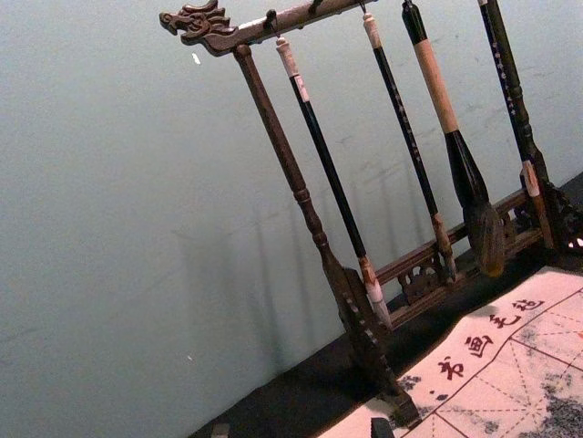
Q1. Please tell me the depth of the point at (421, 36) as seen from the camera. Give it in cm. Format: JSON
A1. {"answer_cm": 27.2}

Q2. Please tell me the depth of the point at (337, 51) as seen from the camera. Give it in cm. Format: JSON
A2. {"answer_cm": 39.4}

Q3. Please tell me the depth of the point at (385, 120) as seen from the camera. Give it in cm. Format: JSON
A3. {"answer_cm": 42.2}

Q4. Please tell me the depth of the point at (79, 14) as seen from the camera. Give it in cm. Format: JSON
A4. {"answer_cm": 31.8}

